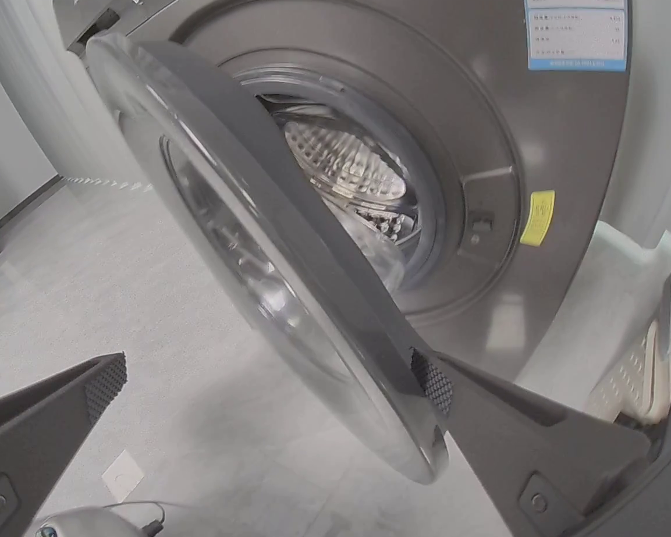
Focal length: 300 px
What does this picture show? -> A wrist or gripper camera looks at a grey front-loading washing machine with its round door ajar, with two dark gripper fingers in the foreground and a pale floor below.
the depth at the drum located at (x=343, y=165)? -> 24.5 inches.
How far is pixel (x=394, y=131) from where the picture was taken? -> 9.0 inches.
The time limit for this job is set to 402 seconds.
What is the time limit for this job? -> The time limit is 402 seconds.
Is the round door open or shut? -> Open
Depth reading at pixel (x=482, y=63)? -> 6.3 inches.
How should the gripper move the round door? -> Push its rim gently along the hinge's swing
What is the depth value of pixel (x=366, y=32)? -> 6.7 inches.
